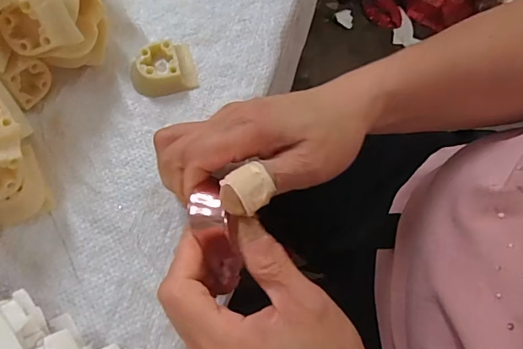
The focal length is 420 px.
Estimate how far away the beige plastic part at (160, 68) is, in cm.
30.5
